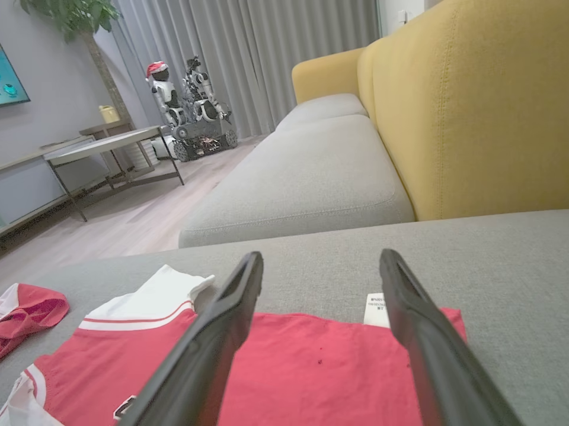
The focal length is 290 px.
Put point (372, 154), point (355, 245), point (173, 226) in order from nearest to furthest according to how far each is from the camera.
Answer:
point (355, 245) < point (372, 154) < point (173, 226)

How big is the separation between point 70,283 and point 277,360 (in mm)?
458

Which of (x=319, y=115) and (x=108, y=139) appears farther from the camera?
(x=108, y=139)

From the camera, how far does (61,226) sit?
223.3cm

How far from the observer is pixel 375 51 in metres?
1.31

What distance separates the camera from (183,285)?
1.298ft

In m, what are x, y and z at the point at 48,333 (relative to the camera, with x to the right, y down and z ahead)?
(-0.302, 0.155, 0.387)

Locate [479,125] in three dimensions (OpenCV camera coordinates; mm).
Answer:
(307, -140, 438)

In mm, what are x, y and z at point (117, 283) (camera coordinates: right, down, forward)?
(-255, 109, 467)

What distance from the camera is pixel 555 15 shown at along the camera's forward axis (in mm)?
366

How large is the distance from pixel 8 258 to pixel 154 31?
2885 mm

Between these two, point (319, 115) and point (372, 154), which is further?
point (319, 115)

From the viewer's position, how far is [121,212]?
2190 millimetres

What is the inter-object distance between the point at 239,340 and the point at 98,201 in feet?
9.73

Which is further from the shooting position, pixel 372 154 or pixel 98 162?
pixel 98 162

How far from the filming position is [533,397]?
167 millimetres

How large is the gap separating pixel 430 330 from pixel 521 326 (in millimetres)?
225

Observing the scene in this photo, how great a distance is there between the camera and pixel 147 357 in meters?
0.29

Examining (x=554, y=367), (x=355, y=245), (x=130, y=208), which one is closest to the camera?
(x=554, y=367)

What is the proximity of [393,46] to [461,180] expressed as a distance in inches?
20.55

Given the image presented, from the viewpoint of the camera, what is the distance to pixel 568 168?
43.4 cm

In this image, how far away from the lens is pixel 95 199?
2718 mm

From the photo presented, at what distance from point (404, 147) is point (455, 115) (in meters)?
0.23
